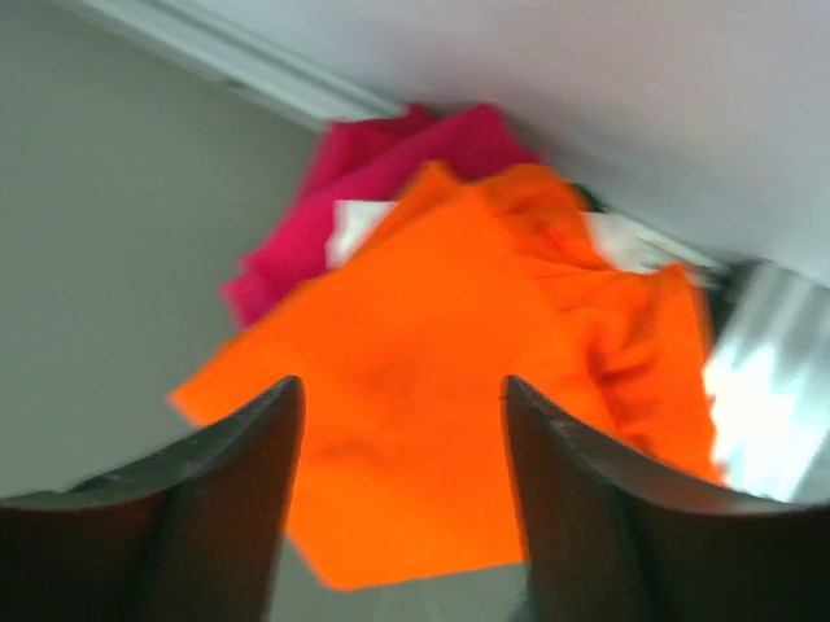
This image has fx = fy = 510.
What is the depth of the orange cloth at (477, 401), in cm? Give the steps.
Physical size ≈ 22.7 cm
Edge pixels: (301, 550), (629, 273)
Size in the image = √((629 − 301)² + (550 − 273)²) = 429 px
Distance = focal length × physical size / size in the image = 510 × 22.7 / 429 = 27.0 cm
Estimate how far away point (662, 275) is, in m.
0.25
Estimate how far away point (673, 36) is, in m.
0.21
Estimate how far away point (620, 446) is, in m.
0.09
